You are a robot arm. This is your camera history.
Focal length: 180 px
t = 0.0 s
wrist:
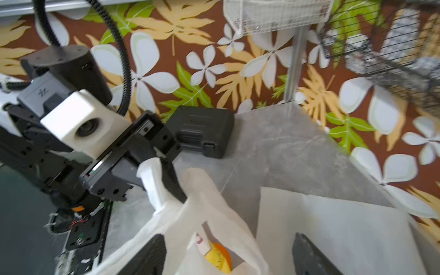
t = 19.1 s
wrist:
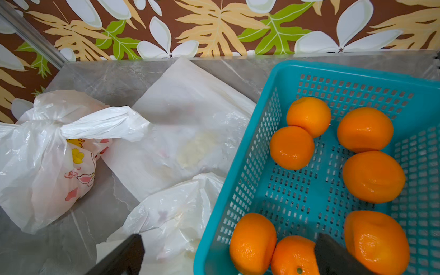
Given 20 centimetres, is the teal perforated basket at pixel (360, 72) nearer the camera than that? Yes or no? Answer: no
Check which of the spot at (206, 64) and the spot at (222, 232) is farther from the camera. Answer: the spot at (206, 64)
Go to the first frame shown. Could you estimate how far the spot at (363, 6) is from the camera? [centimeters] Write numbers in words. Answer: forty-three centimetres
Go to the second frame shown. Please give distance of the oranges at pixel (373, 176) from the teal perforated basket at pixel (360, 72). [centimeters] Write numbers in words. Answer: fifteen centimetres
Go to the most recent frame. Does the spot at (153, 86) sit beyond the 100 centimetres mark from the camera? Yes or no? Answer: no
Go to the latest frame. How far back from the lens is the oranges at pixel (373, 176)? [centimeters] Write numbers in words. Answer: twenty-five centimetres
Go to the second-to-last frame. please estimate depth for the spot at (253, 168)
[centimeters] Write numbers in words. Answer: fifty-four centimetres
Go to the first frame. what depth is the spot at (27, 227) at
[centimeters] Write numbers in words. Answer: forty-eight centimetres
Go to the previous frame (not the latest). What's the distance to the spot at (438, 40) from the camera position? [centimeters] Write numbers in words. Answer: thirty-one centimetres
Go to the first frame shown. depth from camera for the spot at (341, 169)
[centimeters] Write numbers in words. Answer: fifty-one centimetres
